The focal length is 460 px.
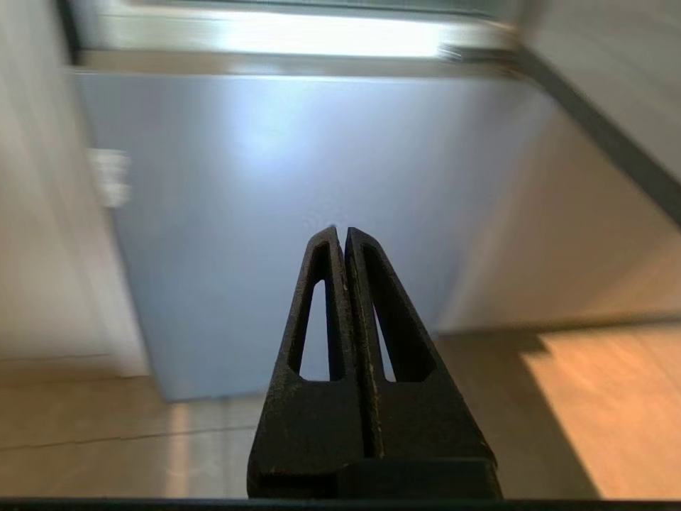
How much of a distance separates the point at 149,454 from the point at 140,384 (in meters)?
0.168

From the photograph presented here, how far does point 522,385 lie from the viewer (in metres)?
1.197

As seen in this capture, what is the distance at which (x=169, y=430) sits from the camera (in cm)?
98.5

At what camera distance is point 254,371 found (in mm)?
985

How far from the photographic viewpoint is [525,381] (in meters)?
1.209

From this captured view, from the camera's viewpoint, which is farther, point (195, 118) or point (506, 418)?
point (506, 418)

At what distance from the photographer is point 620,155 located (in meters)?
0.511

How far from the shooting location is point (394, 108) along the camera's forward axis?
60.8 cm

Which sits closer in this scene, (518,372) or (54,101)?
(54,101)

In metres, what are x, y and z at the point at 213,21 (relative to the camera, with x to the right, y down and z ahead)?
(-0.154, -0.282, 0.547)

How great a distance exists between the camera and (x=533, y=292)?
1123mm

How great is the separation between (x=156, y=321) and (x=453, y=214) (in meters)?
0.545

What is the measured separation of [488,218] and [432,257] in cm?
11.5

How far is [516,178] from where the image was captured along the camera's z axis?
30.23 inches

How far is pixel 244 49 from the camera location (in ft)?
1.879

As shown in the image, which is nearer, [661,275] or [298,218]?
[298,218]

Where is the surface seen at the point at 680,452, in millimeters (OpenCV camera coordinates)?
(783, 456, 1133)

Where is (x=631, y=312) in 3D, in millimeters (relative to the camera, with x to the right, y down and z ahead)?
(770, 151, 1292)

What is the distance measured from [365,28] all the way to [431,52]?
0.098 meters

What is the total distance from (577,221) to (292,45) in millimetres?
682

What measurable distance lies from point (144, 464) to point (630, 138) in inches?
39.17
